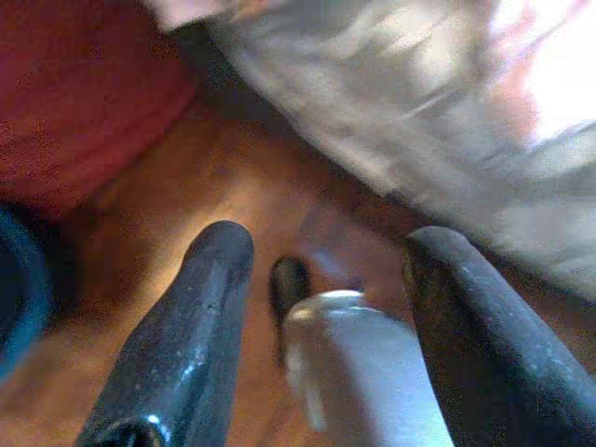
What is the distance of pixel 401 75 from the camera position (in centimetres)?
28.6

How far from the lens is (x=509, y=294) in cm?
6.8

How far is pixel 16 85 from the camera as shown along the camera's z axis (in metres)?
0.338

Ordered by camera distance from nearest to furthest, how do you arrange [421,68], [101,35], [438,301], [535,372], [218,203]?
[535,372]
[438,301]
[421,68]
[101,35]
[218,203]

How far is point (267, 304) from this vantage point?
2.102 feet

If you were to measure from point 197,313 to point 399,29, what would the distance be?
0.837 ft

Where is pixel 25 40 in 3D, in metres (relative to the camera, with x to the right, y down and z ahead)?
(-0.238, -0.160, 0.320)

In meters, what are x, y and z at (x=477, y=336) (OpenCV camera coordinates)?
(0.030, 0.019, 0.064)

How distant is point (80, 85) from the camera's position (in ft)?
1.294

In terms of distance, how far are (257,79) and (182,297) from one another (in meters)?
0.448

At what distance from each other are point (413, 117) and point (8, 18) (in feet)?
1.129

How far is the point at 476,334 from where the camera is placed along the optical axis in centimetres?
6.5

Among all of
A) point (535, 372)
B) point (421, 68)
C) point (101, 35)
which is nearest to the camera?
point (535, 372)

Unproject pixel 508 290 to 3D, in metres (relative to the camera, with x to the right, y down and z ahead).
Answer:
(0.039, 0.012, 0.070)

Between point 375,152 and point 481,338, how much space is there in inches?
15.92

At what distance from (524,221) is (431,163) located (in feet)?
0.386

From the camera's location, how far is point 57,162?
0.448 meters

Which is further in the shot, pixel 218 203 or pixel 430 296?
pixel 218 203

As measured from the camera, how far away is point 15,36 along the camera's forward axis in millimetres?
312

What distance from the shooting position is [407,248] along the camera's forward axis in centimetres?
10.1

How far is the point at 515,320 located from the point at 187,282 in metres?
0.058

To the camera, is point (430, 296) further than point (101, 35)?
No
